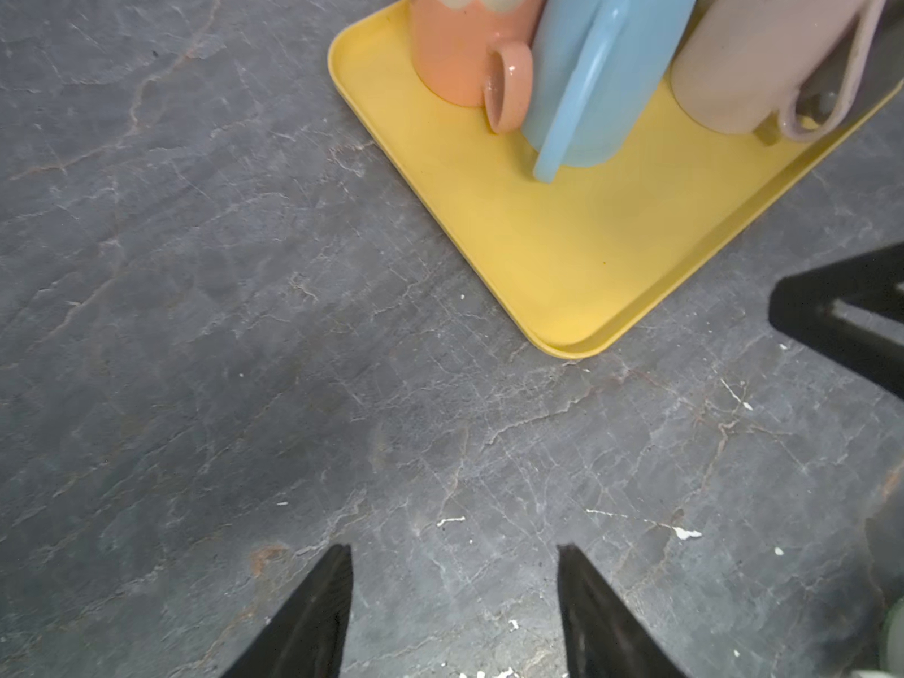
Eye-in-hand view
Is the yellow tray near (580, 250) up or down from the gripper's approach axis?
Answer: Up
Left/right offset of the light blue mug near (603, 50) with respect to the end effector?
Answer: 76 millimeters right
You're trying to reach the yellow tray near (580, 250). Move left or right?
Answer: Right
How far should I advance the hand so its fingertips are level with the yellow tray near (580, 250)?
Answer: 188 millimeters
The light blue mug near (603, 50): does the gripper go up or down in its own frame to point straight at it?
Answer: Up
